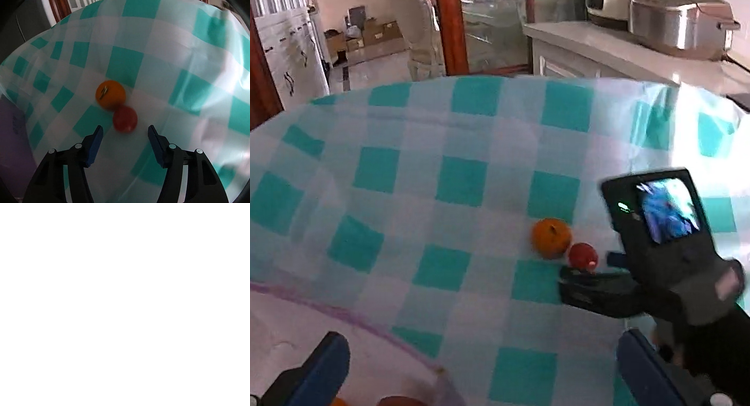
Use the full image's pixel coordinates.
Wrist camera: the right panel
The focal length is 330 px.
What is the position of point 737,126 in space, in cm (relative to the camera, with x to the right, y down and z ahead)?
(31.8, -11.4, 34.9)

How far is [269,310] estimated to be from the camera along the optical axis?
0.768 ft

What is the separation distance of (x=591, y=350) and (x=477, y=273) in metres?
0.15

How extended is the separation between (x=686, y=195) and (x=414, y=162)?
0.31 metres

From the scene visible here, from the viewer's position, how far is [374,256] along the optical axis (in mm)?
373

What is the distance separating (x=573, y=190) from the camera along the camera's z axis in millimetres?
393

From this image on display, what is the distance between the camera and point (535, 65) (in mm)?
1145

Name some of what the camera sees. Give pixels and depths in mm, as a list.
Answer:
- table [464,191]: 402 mm
- silver cooker [676,19]: 678 mm
- white chair [416,32]: 1973 mm
- white counter [597,42]: 827 mm

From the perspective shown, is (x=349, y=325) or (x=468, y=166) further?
(x=468, y=166)

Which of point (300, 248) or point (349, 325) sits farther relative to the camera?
point (300, 248)

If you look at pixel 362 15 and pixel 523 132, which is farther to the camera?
pixel 362 15

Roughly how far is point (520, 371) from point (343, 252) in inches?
9.42

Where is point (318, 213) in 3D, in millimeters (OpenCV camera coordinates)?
(-208, 7, 336)

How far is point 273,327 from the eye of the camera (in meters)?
0.26

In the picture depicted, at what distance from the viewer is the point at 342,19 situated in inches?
158.75

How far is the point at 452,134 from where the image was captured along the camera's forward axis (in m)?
0.40

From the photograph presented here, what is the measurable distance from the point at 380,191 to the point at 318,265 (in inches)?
4.89

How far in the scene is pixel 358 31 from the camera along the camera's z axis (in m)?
4.31
